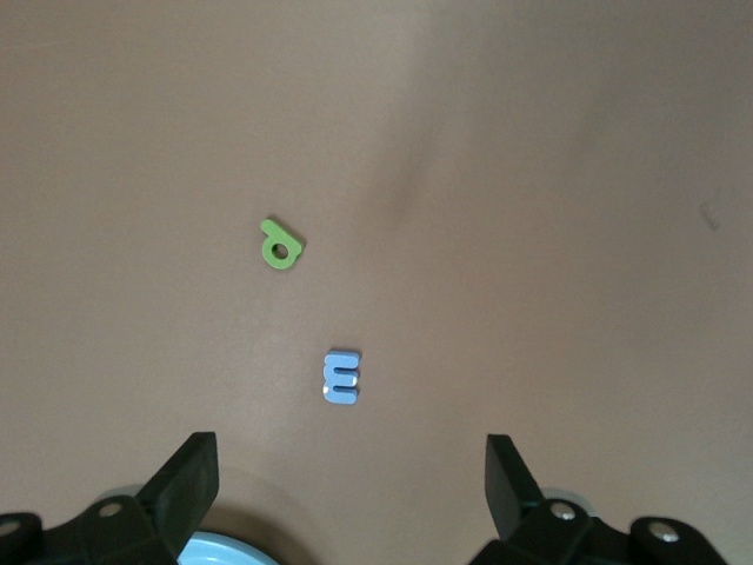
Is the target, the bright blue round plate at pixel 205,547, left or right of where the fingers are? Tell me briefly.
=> Confirmed: left.
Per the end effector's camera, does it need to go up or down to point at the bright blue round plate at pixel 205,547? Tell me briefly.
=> Should be down.
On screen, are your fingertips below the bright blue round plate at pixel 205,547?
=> No.
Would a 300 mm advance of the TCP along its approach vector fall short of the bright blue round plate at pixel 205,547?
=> no
